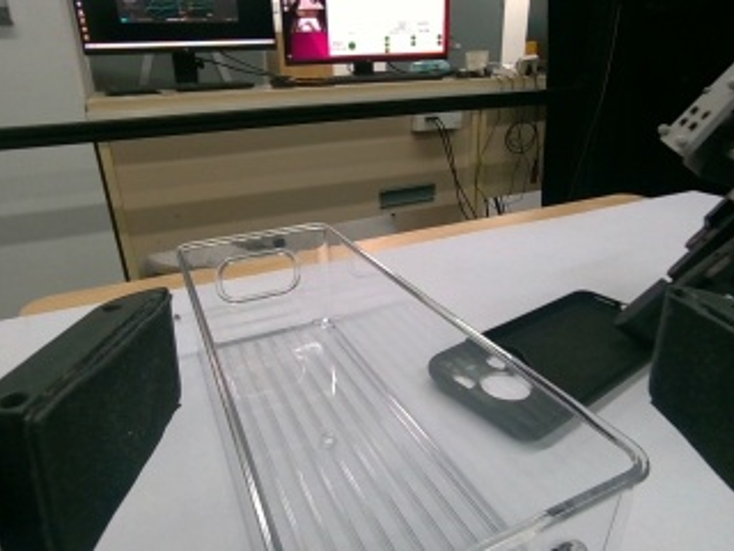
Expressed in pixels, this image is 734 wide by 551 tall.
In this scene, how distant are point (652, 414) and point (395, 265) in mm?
253

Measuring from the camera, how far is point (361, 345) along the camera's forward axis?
0.331 metres

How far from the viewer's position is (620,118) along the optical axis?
56.80 inches

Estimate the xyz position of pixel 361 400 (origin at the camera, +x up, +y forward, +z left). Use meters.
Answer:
(-0.070, 0.277, 0.003)

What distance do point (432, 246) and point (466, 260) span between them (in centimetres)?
5.0

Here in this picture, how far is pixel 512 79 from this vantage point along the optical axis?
1.664 meters

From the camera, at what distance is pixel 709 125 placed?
0.244 m

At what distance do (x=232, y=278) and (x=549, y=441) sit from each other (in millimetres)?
341

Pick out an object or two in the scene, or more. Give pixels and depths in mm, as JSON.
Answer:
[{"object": "tray", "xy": [354, 379], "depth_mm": 296}]

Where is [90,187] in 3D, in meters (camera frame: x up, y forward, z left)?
(0.226, 1.255, 0.708)

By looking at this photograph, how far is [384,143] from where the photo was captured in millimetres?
1581

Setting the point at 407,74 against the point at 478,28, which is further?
the point at 478,28

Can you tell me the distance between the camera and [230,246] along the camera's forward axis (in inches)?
12.37

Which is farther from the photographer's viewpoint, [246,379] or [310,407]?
[246,379]

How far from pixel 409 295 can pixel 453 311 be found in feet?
0.483

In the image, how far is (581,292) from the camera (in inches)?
14.73

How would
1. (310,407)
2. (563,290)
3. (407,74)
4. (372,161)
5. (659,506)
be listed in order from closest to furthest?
(659,506) → (310,407) → (563,290) → (372,161) → (407,74)

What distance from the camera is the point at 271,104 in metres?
1.360
